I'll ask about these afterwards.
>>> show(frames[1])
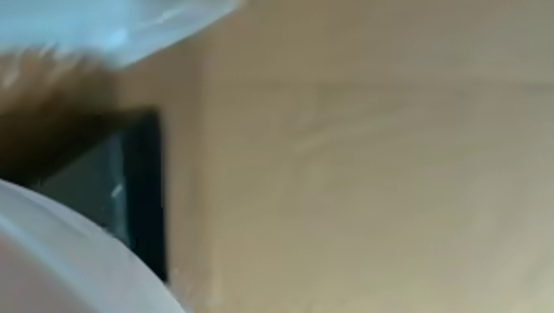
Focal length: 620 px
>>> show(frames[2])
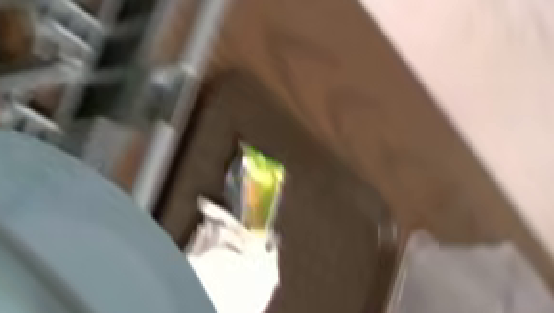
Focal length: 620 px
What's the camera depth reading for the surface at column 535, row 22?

I'd estimate 574 millimetres.

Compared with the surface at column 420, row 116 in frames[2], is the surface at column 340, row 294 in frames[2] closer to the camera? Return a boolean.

true

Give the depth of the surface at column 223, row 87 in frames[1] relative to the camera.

Approximately 894 millimetres.

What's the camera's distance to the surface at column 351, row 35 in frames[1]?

Somewhere near 858 millimetres.

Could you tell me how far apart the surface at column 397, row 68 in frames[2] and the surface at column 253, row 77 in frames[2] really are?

About 225 millimetres, straight-line.

